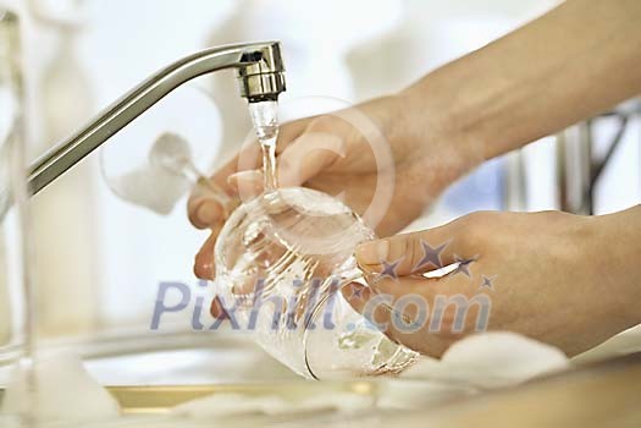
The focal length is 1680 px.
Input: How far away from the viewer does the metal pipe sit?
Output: Around 0.882 metres.
